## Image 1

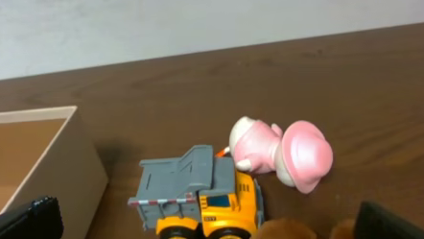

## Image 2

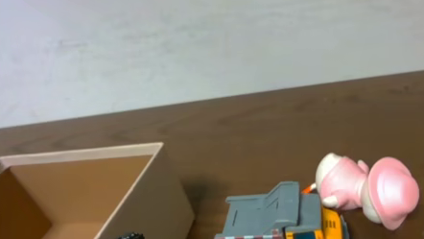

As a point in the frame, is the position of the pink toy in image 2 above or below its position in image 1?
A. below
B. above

A.

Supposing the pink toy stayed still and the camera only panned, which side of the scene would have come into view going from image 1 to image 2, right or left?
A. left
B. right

A.

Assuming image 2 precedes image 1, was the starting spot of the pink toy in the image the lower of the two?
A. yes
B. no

A.

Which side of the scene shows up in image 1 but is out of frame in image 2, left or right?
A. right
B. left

A.

